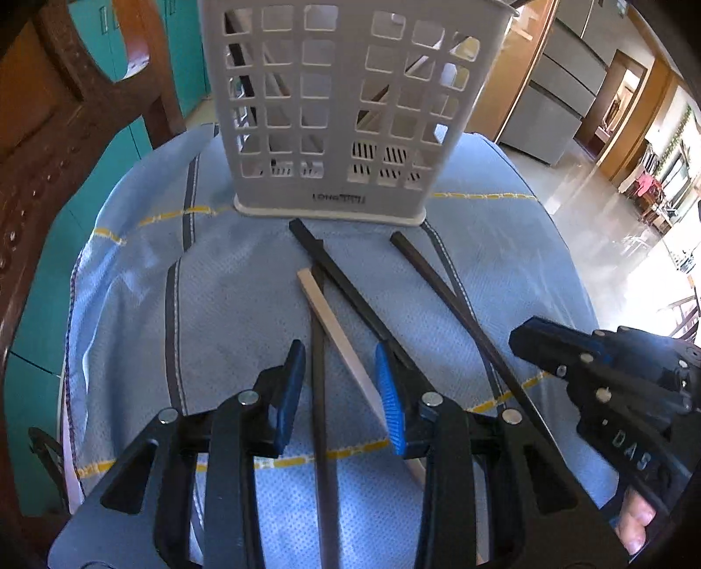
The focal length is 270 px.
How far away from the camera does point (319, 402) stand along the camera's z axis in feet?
0.380

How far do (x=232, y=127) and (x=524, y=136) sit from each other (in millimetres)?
1792

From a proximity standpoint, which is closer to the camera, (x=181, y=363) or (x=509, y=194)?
(x=181, y=363)

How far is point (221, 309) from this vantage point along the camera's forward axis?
5.19 inches

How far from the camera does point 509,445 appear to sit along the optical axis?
1.98 inches

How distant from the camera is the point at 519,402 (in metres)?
0.124

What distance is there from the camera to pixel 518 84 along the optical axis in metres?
0.634

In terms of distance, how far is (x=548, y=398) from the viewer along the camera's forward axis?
0.125 meters

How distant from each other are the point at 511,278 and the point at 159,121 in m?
0.348

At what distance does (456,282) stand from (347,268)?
0.236 feet

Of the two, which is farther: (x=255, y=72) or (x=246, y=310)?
(x=246, y=310)

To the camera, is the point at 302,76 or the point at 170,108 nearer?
the point at 302,76

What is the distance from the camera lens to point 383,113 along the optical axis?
4.67 inches

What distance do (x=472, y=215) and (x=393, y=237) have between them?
0.084 meters

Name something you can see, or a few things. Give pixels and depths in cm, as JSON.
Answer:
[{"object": "dark chopstick", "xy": [319, 394], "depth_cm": 11.7}, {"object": "blue cloth", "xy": [132, 307], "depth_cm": 12.2}, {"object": "pale chopstick", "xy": [338, 333], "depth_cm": 13.2}, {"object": "white basket", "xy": [346, 110], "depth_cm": 11.6}, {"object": "black chopstick", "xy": [338, 280], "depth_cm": 15.1}]

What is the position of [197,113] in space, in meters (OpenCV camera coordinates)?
(-0.707, -0.853, 1.025)

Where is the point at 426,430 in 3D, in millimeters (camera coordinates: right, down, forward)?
(24, 41, 65)

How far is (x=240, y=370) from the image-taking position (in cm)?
11.8
